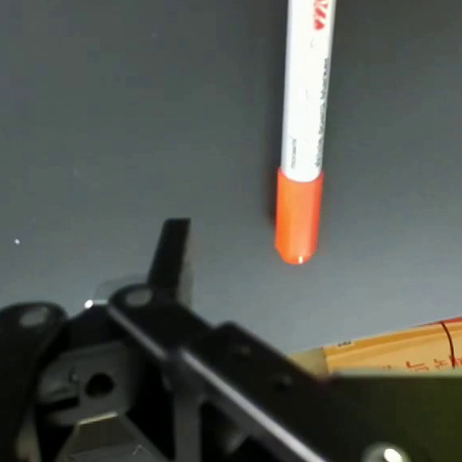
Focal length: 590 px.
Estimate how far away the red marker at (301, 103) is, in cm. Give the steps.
Actual span ≈ 1.7 cm
Edges: (283, 102), (326, 105)
Apparent span = √((326 − 283)² + (105 − 102)²) = 43 px
Distance from the camera = focal length × actual span ÷ apparent span = 590 × 1.7 ÷ 43 = 23.3 cm
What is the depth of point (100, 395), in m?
0.115
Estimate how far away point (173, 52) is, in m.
0.226
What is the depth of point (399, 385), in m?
0.094
